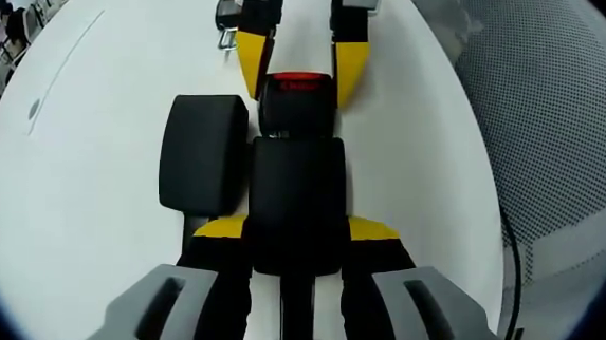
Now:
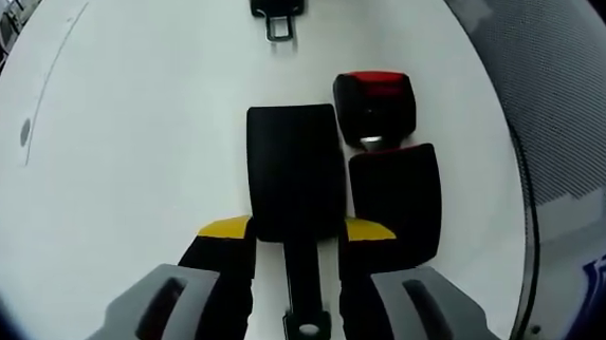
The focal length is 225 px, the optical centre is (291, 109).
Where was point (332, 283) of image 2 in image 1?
hidden
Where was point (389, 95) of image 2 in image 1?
[304, 91]
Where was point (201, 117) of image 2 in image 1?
[157, 106]
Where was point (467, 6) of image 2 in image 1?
[451, 21]
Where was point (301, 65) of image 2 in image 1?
hidden
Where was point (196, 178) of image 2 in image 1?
[141, 153]
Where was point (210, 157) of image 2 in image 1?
[155, 137]
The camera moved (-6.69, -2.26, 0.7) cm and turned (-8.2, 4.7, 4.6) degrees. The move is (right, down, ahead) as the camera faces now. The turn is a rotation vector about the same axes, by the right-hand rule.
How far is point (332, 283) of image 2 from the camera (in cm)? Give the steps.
Same point in image 1: hidden, so can't triangulate
Estimated depth ≈ 11.0 cm
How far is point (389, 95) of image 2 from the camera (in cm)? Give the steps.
Same point in image 1: (304, 91)
Lens distortion: too large to triangulate
Estimated depth ≈ 13.2 cm
